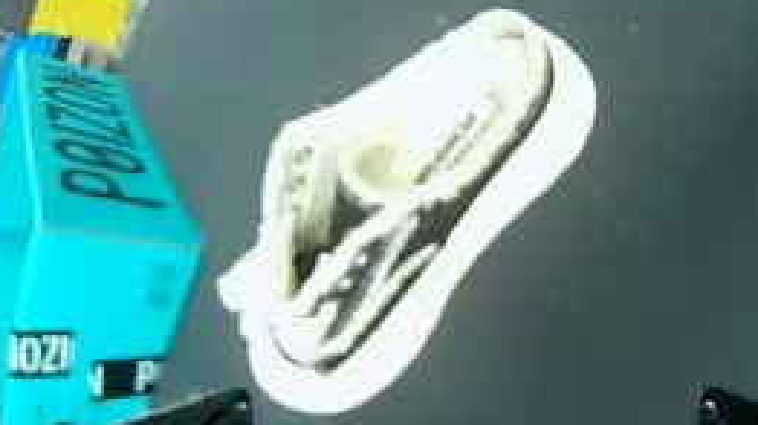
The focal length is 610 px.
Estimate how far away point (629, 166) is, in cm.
28.0
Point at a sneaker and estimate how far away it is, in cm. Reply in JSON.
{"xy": [406, 209], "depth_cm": 24.6}
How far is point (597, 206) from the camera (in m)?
0.286
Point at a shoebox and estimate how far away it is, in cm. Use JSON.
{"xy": [85, 232], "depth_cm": 40.6}
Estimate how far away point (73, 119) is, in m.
0.540
